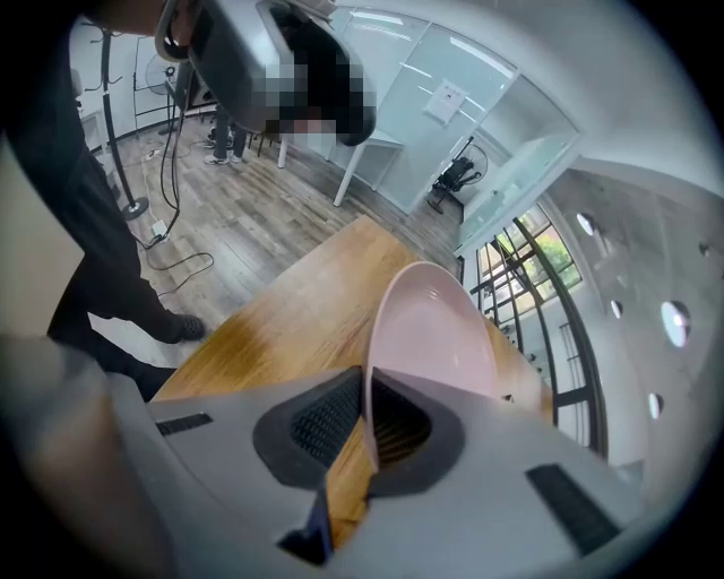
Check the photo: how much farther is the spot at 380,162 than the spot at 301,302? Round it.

The spot at 380,162 is farther from the camera than the spot at 301,302 by 171 centimeters.

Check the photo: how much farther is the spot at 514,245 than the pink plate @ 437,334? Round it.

The spot at 514,245 is farther from the camera than the pink plate @ 437,334 by 131 centimeters.

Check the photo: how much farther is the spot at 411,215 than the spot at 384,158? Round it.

The spot at 411,215 is farther from the camera than the spot at 384,158 by 42 centimeters.

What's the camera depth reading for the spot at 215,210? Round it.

The camera is separated from the spot at 215,210 by 104 centimeters.

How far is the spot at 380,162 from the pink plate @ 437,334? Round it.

As the crow flies, the spot at 380,162 to the pink plate @ 437,334 is 243 centimeters.

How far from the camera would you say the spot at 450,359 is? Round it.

In camera coordinates, the spot at 450,359 has a depth of 17 centimeters.

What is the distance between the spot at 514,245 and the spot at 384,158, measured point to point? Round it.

Taking depth into account, the spot at 514,245 and the spot at 384,158 are 188 centimeters apart.

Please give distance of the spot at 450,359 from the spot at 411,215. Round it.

The distance separating the spot at 450,359 and the spot at 411,215 is roughly 247 centimeters.

